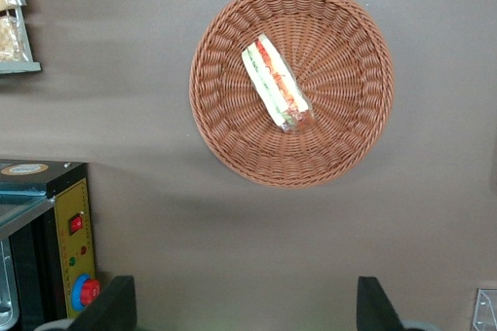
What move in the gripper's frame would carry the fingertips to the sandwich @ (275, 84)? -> 0.011 meters right, 0.097 meters up, 0.356 meters forward
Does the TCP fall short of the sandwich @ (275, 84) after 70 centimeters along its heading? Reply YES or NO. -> NO
